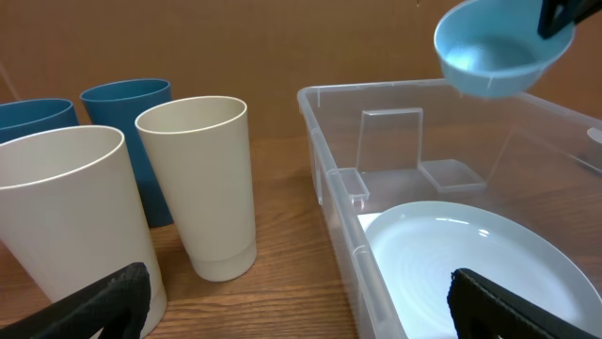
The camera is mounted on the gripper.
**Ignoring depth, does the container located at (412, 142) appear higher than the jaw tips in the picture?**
Yes.

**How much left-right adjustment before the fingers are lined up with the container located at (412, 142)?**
6.6 inches to the right.

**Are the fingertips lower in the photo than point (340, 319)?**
No.

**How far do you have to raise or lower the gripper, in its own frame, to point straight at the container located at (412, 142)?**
3.8 inches down.

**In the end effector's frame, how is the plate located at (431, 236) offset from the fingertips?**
5.4 inches to the right, 5.3 inches down, 7.5 inches forward.

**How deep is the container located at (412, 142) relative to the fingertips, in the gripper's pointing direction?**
14.5 inches.

